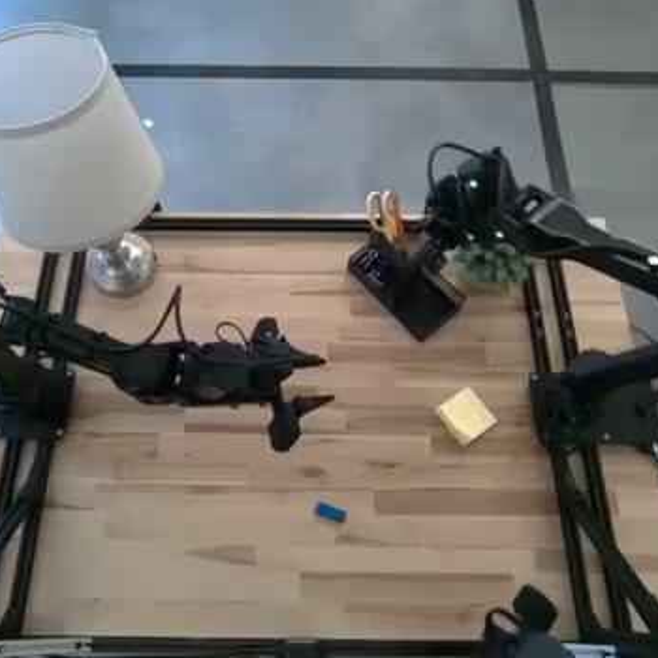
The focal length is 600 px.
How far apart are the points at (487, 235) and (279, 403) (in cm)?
38.8
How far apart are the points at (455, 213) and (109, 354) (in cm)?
53.7
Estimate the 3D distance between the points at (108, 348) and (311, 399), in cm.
28.4
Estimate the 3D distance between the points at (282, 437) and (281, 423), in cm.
1.7
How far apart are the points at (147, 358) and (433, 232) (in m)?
0.487
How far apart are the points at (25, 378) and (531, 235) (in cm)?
74.7
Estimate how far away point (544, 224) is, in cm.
77.6
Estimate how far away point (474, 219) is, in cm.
88.6
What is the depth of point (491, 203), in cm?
83.3
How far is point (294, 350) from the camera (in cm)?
87.4
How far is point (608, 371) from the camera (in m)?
0.855
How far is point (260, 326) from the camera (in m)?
0.869
